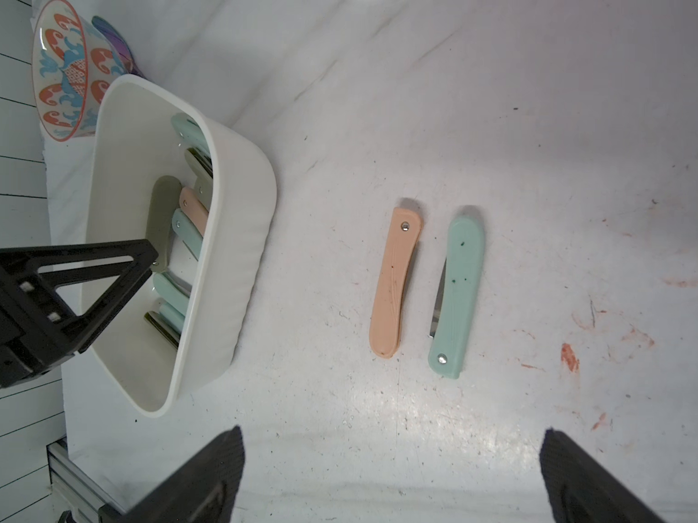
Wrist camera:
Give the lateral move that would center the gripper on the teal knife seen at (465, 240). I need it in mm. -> 44 mm right.
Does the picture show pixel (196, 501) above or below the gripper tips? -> Below.
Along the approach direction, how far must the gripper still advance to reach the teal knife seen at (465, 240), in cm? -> Approx. 11.3 cm.
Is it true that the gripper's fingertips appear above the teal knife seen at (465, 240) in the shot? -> No.
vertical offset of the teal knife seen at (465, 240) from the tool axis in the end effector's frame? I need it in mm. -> 21 mm up.
